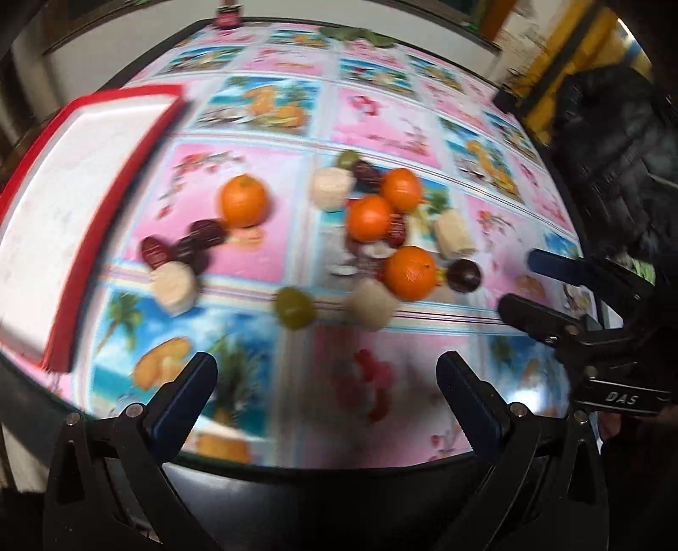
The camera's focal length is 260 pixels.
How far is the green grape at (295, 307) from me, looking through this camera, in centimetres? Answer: About 15.2 centimetres.
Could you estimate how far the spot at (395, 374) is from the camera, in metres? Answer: About 0.158 metres.
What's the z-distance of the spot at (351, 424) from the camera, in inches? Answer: About 5.6 inches.
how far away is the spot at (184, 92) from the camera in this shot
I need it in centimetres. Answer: About 19.6 centimetres.
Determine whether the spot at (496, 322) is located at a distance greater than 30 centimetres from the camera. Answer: No.
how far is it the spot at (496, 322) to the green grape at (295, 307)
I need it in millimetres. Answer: About 171 millimetres.
